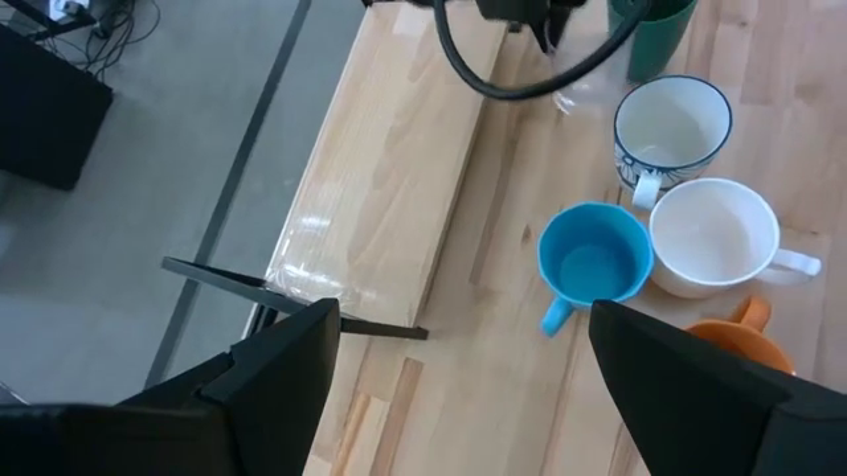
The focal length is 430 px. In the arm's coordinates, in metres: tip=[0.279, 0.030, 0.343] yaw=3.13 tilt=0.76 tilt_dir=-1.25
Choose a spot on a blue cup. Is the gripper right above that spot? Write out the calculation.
Blue cup: at (596, 250)
Where the gripper would land: (544, 381)
Gap right in the picture ≈ 0.063 m
Gap up in the picture ≈ 0.122 m
Picture right, in the arm's axes = (cos(yaw), sin(yaw)) = (cos(3.13), sin(3.13)) = (-1.000, 0.012)
Picture up, in the arm's axes = (-sin(yaw), cos(yaw)) = (-0.012, -1.000)
Move = gap right × picture right + gap up × picture up = 0.063 × (-1.000, 0.012) + 0.122 × (-0.012, -1.000) = (-0.064, -0.121) m
Target = tip + move = (0.279, 0.030) + (-0.064, -0.121) = (0.215, -0.091) m
Length of the move = √((-0.064)² + (-0.121)²) = 0.137 m
Lined up (within 0.02 m)? 0.137 ≥ 0.02, so no
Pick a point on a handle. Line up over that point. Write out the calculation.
Handle: at (560, 310)
Where the gripper would land: (544, 381)
Gap right in the picture ≈ 0.022 m
Gap up in the picture ≈ 0.051 m
Picture right, in the arm's axes = (cos(yaw), sin(yaw)) = (cos(3.13), sin(3.13)) = (-1.000, 0.012)
Picture up, in the arm's axes = (-sin(yaw), cos(yaw)) = (-0.012, -1.000)
Move = gap right × picture right + gap up × picture up = 0.022 × (-1.000, 0.012) + 0.051 × (-0.012, -1.000) = (-0.023, -0.051) m
Target = tip + move = (0.279, 0.030) + (-0.023, -0.051) = (0.256, -0.021) m
Length of the move = √((-0.023)² + (-0.051)²) = 0.056 m
Lined up before moving (within 0.02 m)? 0.056 ≥ 0.02, so no
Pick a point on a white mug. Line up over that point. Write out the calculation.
White mug: at (712, 218)
Where the gripper would land: (544, 381)
Gap right in the picture ≈ 0.147 m
Gap up in the picture ≈ 0.116 m
Picture right, in the arm's axes = (cos(yaw), sin(yaw)) = (cos(3.13), sin(3.13)) = (-1.000, 0.012)
Picture up, in the arm's axes = (-sin(yaw), cos(yaw)) = (-0.012, -1.000)
Move = gap right × picture right + gap up × picture up = 0.147 × (-1.000, 0.012) + 0.116 × (-0.012, -1.000) = (-0.148, -0.114) m
Target = tip + move = (0.279, 0.030) + (-0.148, -0.114) = (0.131, -0.084) m
Length of the move = √((-0.148)² + (-0.114)²) = 0.187 m
Lined up before moving (within 0.02 m)? 0.187 ≥ 0.02, so no
